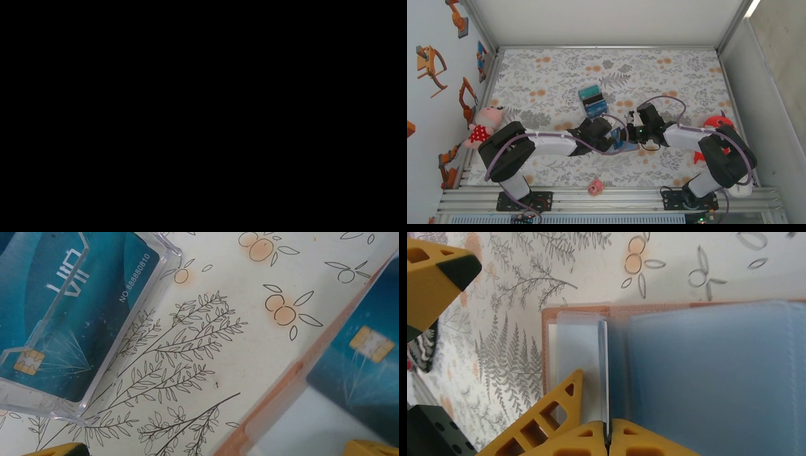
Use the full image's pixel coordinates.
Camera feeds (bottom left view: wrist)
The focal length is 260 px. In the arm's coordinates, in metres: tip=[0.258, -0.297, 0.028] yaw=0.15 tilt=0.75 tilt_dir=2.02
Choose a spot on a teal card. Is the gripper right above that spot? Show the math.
Teal card: pixel (73, 311)
Where the gripper would land: (227, 449)
Error right in the picture ≈ -0.064 m
Error up in the picture ≈ 0.062 m
Picture right, in the arm's axes = (cos(yaw), sin(yaw)) = (cos(0.15), sin(0.15)) = (0.989, 0.149)
Picture up, in the arm's axes = (-sin(yaw), cos(yaw)) = (-0.149, 0.989)
Move = error right × picture right + error up × picture up = -0.064 × (0.989, 0.149) + 0.062 × (-0.149, 0.989) = (-0.073, 0.052) m
New position = tip + move = (0.258, -0.297) + (-0.073, 0.052) = (0.185, -0.245) m
Distance to move = √((-0.073)² + 0.052²) = 0.090 m
Lined up (within 0.02 m)? 0.090 ≥ 0.02, so no
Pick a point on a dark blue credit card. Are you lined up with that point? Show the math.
Dark blue credit card: pixel (378, 364)
Where the gripper would land: (227, 449)
Error right in the picture ≈ 0.059 m
Error up in the picture ≈ 0.030 m
Picture right, in the arm's axes = (cos(yaw), sin(yaw)) = (cos(0.15), sin(0.15)) = (0.989, 0.149)
Picture up, in the arm's axes = (-sin(yaw), cos(yaw)) = (-0.149, 0.989)
Move = error right × picture right + error up × picture up = 0.059 × (0.989, 0.149) + 0.030 × (-0.149, 0.989) = (0.054, 0.038) m
New position = tip + move = (0.258, -0.297) + (0.054, 0.038) = (0.312, -0.259) m
Distance to move = √(0.054² + 0.038²) = 0.066 m
Lined up (within 0.02 m)? 0.066 ≥ 0.02, so no
